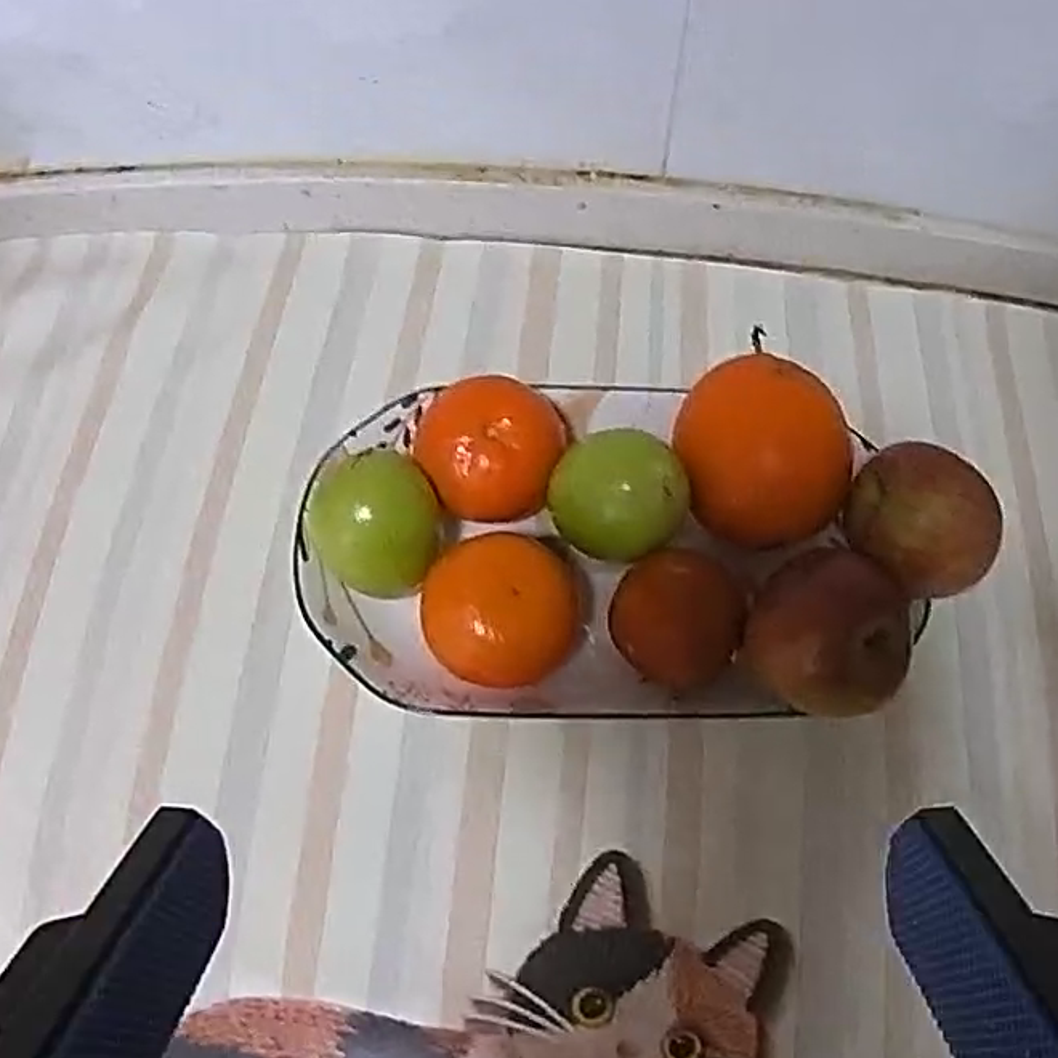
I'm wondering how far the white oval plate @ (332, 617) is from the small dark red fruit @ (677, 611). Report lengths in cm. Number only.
14
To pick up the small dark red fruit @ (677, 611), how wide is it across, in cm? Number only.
5
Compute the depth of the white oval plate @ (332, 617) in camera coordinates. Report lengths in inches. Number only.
16
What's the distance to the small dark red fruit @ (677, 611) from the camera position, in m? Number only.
0.37
